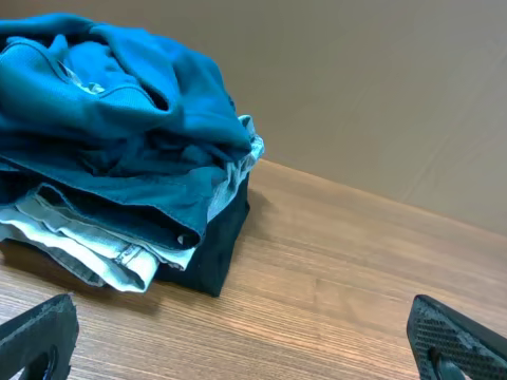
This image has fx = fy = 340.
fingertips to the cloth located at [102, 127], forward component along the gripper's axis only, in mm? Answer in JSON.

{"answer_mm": 184}

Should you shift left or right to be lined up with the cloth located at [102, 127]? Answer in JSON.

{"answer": "left"}

